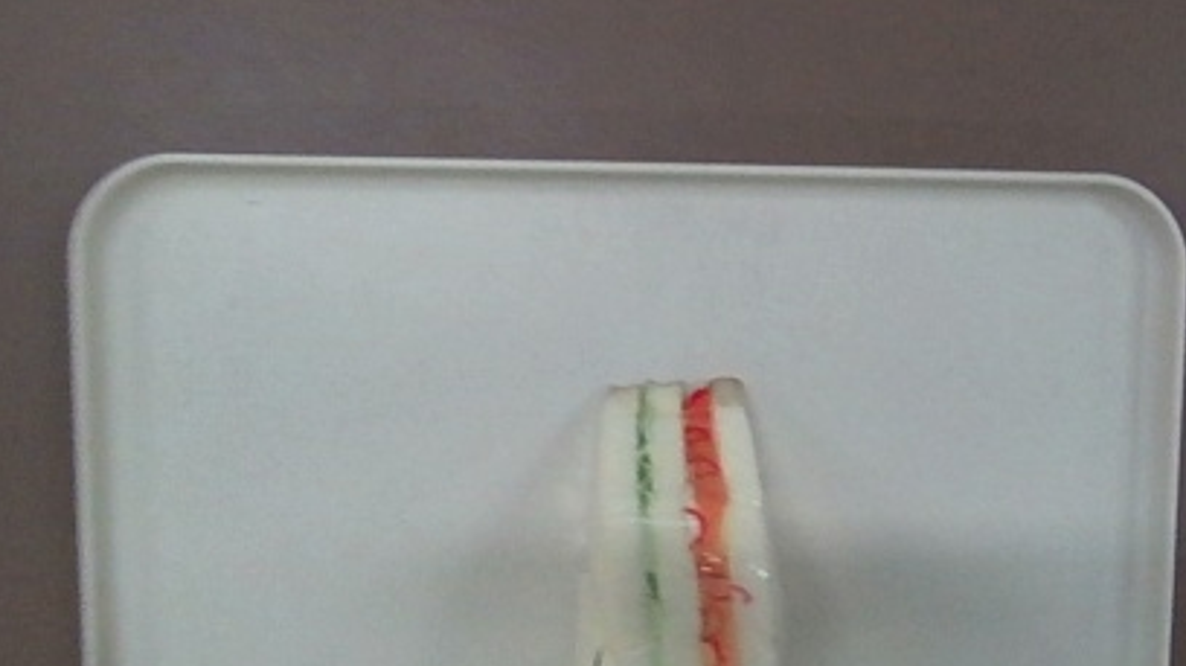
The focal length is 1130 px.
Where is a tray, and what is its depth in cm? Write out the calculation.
Pixel: (329, 507)
Endpoints: (79, 546), (1172, 546)
Apparent span = 1172 - 79 = 1093 px
Physical span ~ 38.6 cm
Distance = focal length * physical span / apparent span = 1130 * 38.6 / 1093 = 39.9 cm
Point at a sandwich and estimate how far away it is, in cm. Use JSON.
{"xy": [678, 606], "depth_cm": 33.3}
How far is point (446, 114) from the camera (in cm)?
38.2
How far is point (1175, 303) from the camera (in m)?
0.406
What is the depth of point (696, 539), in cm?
34.9
